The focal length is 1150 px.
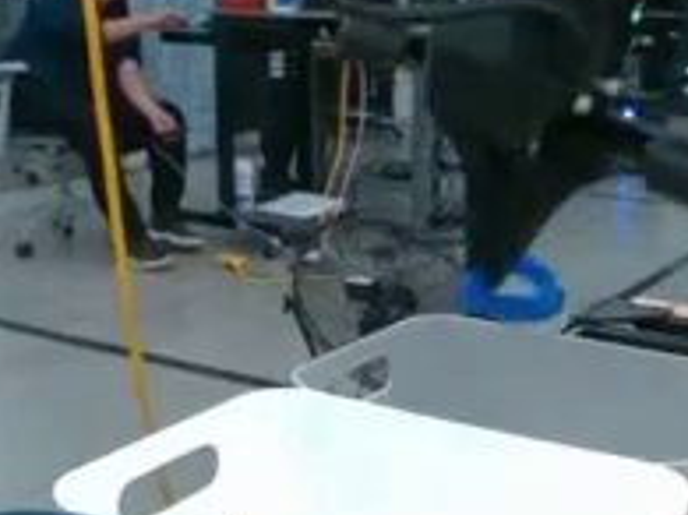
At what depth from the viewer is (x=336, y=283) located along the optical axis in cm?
279.1

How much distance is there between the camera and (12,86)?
4957 mm

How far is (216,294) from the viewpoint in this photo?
418.7 centimetres

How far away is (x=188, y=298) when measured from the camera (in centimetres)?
413.0

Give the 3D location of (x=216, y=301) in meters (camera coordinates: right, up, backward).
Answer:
(-0.424, -0.163, -4.081)

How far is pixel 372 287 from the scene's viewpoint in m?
2.740

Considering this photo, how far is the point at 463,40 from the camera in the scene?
439mm

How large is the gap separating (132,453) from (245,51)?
14.567ft

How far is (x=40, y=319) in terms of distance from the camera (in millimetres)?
3858

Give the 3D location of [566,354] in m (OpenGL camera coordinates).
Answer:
(0.112, -0.049, -0.564)

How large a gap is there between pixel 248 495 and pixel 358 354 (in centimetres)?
11.0

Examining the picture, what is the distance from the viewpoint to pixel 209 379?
330.2 centimetres

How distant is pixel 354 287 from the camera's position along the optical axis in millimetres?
2741

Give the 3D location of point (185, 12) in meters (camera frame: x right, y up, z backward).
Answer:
(-0.610, 0.967, -4.834)
